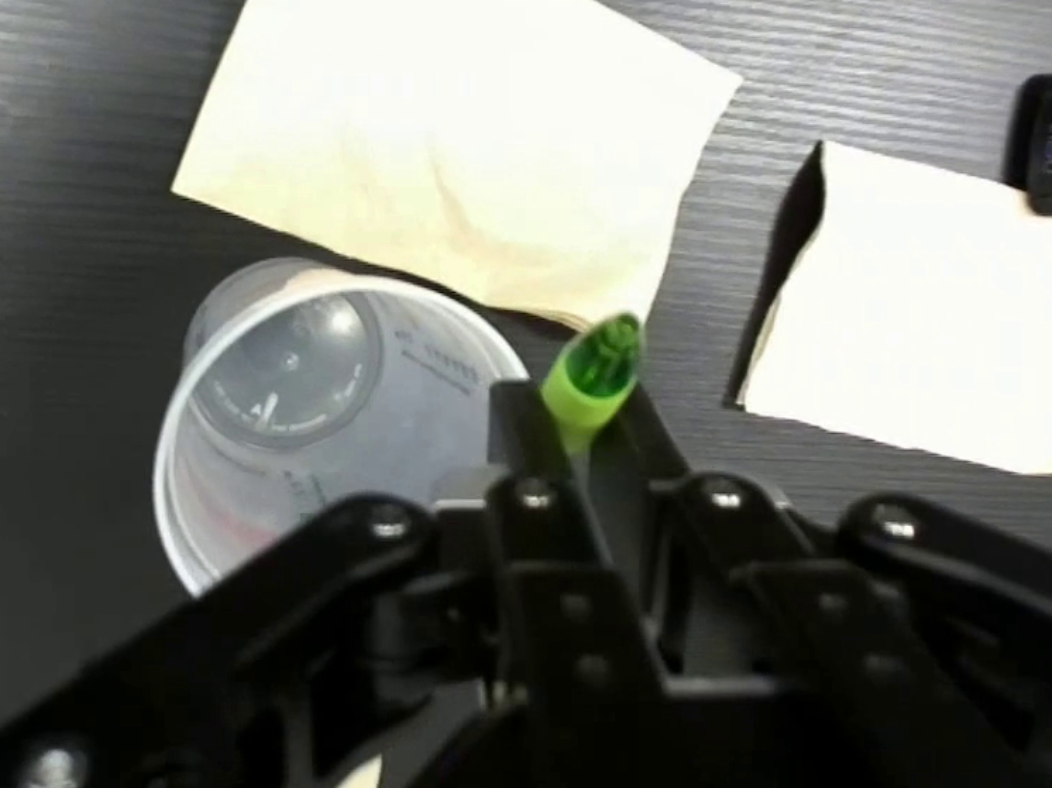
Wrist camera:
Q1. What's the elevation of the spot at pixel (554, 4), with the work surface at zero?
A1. 0.0 centimetres

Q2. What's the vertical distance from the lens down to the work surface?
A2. 32.8 centimetres

